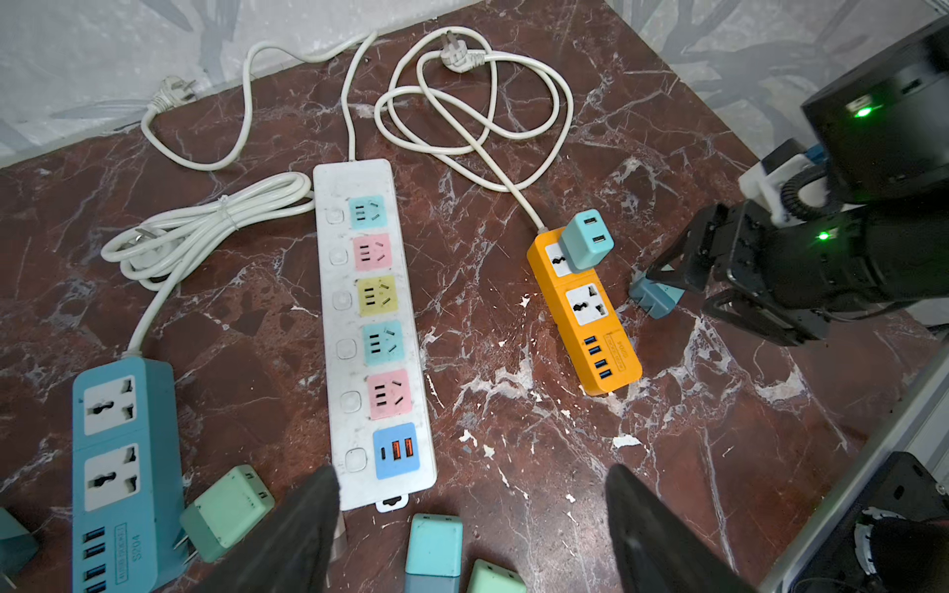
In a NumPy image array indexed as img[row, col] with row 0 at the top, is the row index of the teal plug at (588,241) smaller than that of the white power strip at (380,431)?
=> Yes
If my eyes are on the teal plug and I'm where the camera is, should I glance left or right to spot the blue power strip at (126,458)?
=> Left
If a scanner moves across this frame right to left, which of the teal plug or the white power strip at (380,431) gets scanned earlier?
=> The teal plug
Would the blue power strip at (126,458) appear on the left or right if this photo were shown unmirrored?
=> Left
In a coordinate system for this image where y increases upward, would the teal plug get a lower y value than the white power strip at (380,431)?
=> No
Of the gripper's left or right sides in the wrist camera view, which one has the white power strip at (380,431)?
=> Left
